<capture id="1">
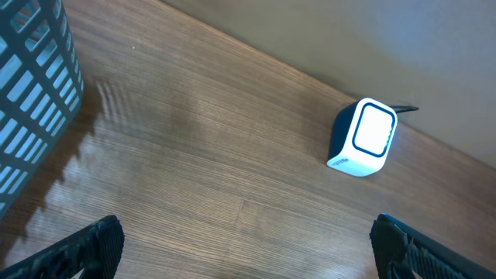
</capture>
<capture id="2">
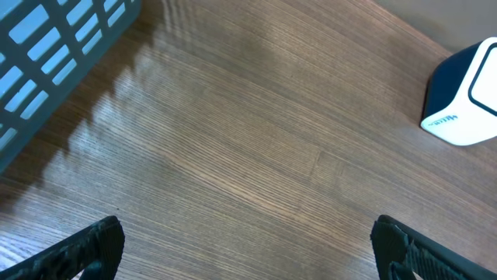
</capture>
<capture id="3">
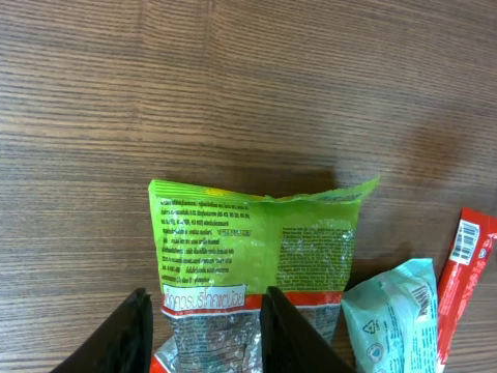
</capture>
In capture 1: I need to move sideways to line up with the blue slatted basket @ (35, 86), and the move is 18.8 cm to the left.
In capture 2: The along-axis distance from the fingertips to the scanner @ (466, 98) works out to 24.4 cm.
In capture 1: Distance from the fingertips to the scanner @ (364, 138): 38.7 cm.
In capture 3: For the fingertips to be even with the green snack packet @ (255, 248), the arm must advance 8.0 cm.
